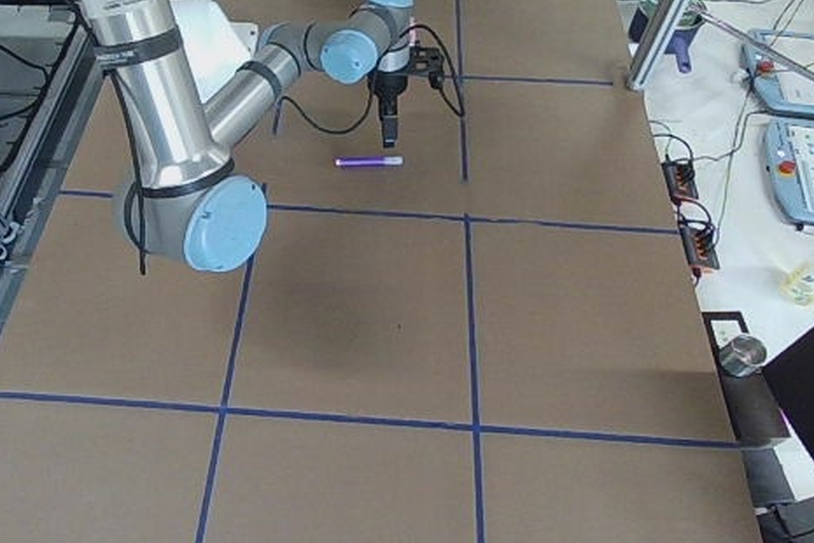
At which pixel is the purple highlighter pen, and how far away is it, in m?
(396, 160), 1.315 m
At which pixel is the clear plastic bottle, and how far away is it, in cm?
(806, 284), 121.2 cm
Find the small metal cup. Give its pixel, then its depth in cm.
(744, 356), 108.9 cm
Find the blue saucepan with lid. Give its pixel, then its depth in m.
(695, 13), 1.631 m
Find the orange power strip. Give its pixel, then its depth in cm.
(681, 179), 137.9 cm
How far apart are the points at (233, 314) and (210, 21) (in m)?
0.65
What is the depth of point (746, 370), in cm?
108.7
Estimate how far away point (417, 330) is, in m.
1.10
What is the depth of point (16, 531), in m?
0.93
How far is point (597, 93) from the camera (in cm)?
144.0
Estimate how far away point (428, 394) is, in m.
1.04
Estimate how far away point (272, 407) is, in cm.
102.6
